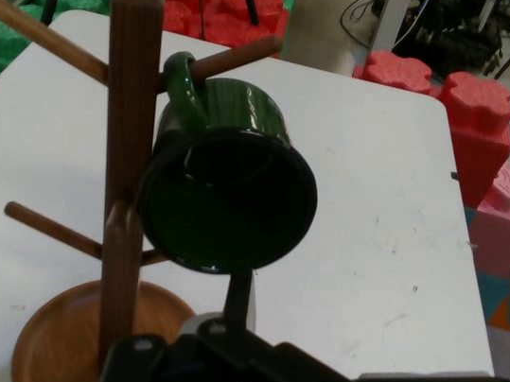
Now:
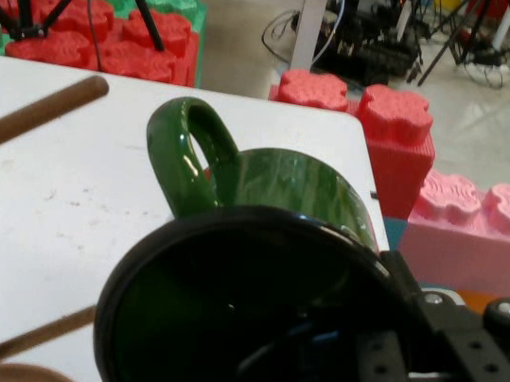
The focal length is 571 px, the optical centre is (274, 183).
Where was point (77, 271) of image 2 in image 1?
hidden
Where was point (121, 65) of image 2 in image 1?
[220, 36]
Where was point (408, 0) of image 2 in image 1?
out of view
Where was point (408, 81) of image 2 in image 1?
[485, 74]
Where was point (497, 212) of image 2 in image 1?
out of view
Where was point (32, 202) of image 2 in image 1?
hidden
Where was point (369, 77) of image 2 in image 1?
[446, 66]
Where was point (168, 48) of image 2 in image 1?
[263, 23]
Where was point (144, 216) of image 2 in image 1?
hidden
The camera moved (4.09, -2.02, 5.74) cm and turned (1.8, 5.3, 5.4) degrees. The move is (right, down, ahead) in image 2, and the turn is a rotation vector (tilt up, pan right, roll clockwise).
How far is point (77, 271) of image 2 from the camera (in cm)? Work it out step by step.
In image 1: hidden, so can't triangulate
Estimated depth ≈ 53.4 cm
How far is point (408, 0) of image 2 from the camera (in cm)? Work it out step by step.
In image 1: out of view, so can't triangulate
Estimated depth ≈ 211.0 cm
